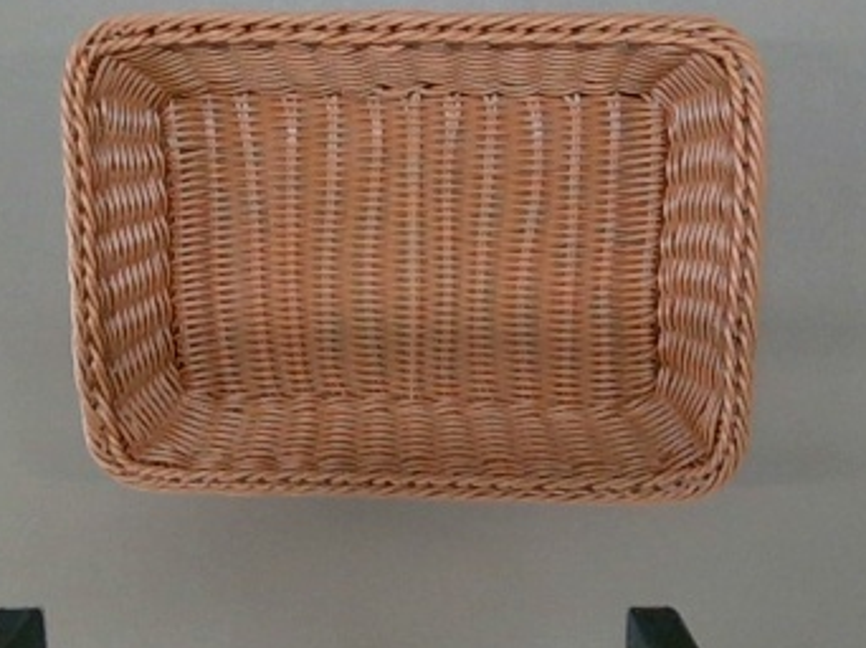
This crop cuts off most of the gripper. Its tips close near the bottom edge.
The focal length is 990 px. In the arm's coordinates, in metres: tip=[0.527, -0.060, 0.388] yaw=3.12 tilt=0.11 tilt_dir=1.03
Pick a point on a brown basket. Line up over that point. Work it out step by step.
Brown basket: at (424, 254)
Where the gripper would land: (421, 240)
Error right in the image ~ 0.002 m
Error up in the image ~ -0.008 m
Image right, in the arm's axes = (cos(yaw), sin(yaw)) = (cos(3.12), sin(3.12)) = (-1.000, 0.022)
Image up, in the arm's axes = (-sin(yaw), cos(yaw)) = (-0.022, -1.000)
Move = error right * image right + error up * image up = 0.002 * (-1.000, 0.022) + (-0.008) * (-0.022, -1.000) = (-0.002, 0.008) m
Target = tip + move = (0.527, -0.060) + (-0.002, 0.008) = (0.525, -0.052) m
Distance to move = sqrt((-0.002)**2 + 0.008**2) = 0.008 m
Already lined up (within 0.02 m)? 0.008 < 0.02, so yes
